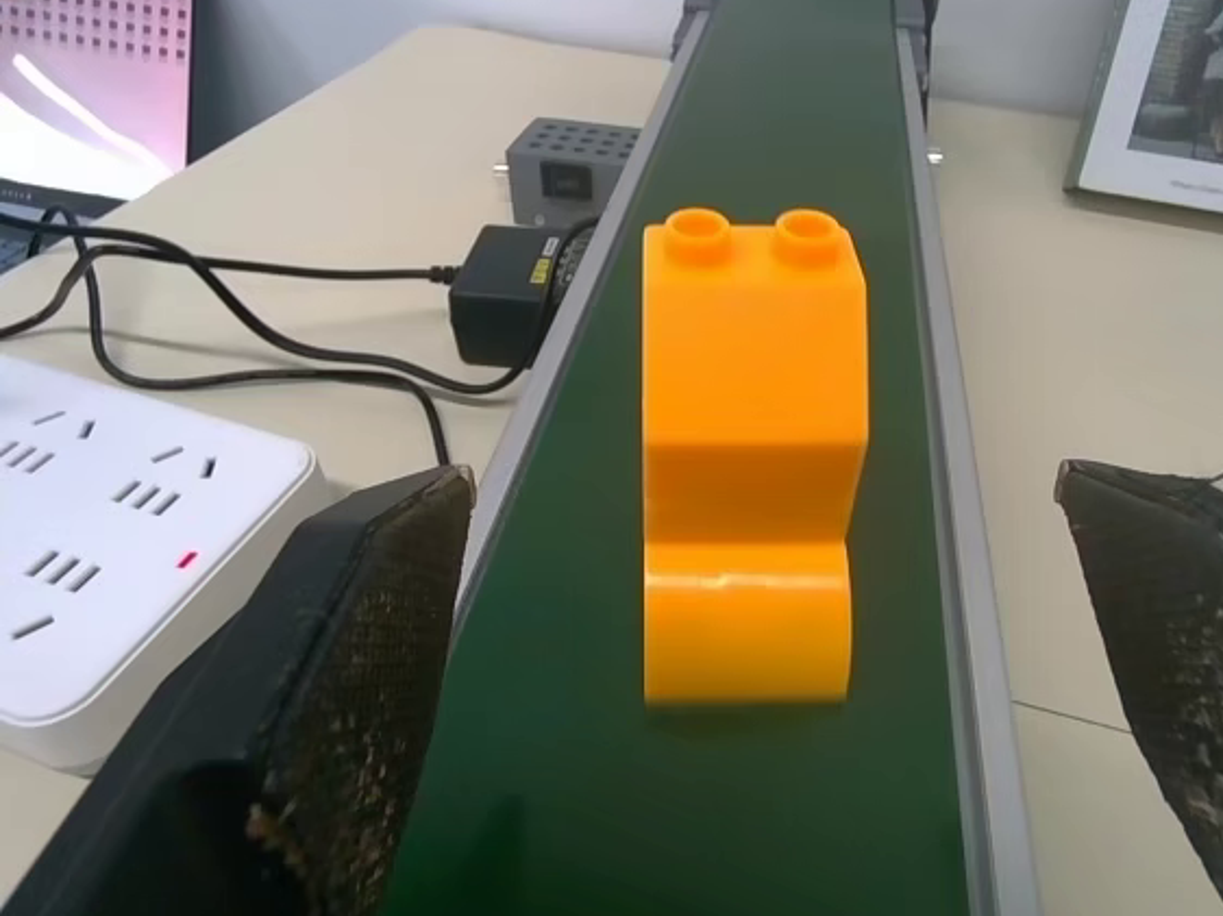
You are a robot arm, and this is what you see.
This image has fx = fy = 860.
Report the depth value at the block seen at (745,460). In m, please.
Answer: 0.108 m
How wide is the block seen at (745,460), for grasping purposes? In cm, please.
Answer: 2.8 cm
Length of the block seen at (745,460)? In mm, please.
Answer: 67 mm
